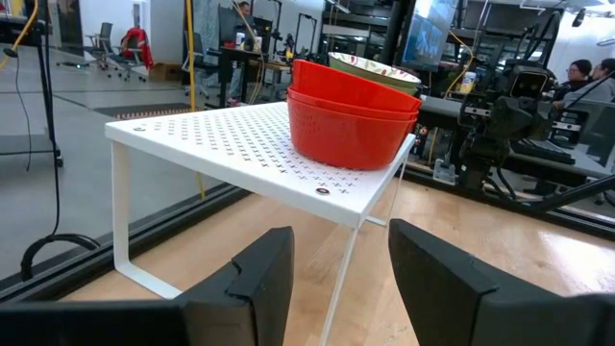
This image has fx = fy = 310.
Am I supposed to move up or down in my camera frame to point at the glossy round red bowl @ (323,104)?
Up
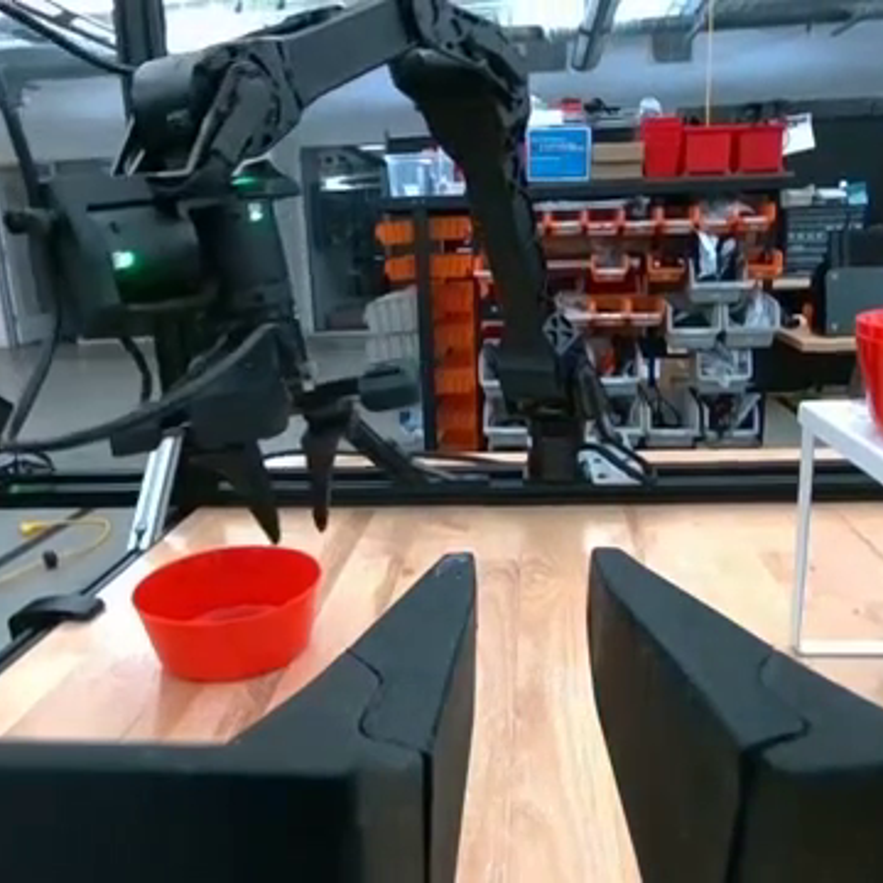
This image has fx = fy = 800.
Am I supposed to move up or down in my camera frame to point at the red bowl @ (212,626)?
Down
